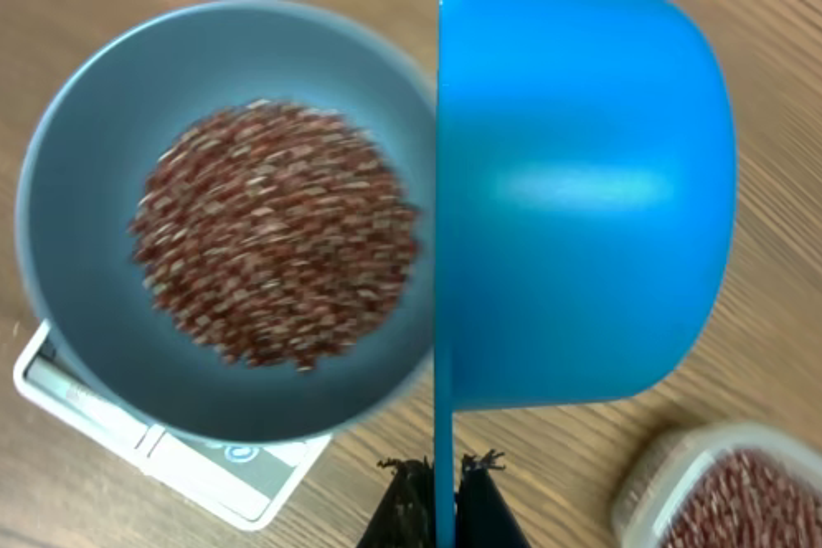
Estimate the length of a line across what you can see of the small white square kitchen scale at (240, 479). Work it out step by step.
Real span ≈ 15.2 cm
Opposite edges: (13, 374), (295, 486)
Span in the image = √((295 - 13)² + (486 - 374)²) = 303 px
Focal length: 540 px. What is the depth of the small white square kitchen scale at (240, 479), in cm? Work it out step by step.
Distance from the camera = focal length × real span / span in the image = 540 × 15.2 / 303 = 27.1 cm
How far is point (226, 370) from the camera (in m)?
0.244
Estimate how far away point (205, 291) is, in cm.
24.2
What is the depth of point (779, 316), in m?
0.340
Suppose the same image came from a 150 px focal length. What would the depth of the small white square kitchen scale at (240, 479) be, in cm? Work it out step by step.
Distance from the camera = focal length × real span / span in the image = 150 × 15.2 / 303 = 7.5 cm
